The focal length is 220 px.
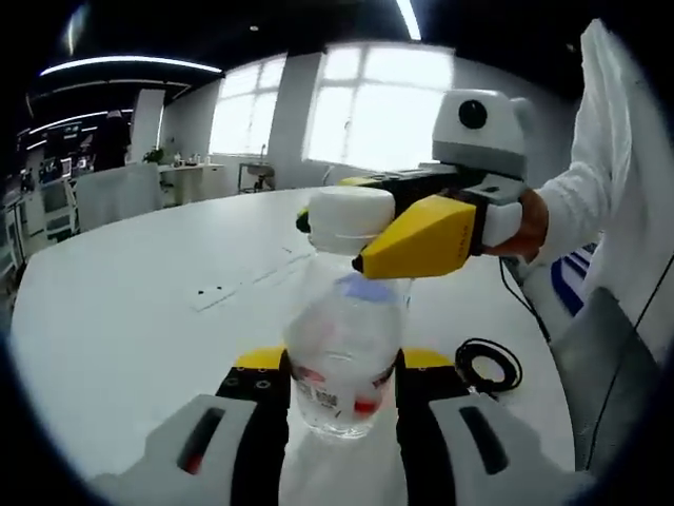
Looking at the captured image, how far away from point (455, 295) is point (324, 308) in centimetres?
42.7

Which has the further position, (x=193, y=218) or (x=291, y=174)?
(x=291, y=174)

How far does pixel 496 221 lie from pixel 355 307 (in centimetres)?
7.7

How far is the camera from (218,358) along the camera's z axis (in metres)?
0.20

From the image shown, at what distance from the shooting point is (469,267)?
59.1 cm

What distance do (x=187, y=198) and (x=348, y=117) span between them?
9.174 feet

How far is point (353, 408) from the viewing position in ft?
0.30

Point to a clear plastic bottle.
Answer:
(342,337)

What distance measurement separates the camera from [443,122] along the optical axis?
0.14 metres

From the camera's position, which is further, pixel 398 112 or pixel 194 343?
pixel 398 112

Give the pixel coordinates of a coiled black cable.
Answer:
[487,366]

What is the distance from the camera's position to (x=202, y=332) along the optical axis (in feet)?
0.74

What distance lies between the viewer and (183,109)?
3550 millimetres

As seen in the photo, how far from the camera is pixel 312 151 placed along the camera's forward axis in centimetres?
270.3

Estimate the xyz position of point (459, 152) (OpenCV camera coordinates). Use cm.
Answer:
(8.7, -7.4, 13.8)

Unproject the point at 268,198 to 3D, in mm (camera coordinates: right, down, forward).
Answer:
(-344, -239, 960)

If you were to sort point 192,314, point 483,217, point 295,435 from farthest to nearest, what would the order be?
point 192,314, point 295,435, point 483,217

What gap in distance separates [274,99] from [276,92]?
0.13 metres

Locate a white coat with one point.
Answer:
(621, 211)

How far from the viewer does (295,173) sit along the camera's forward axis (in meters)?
2.83

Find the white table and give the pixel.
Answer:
(137, 316)
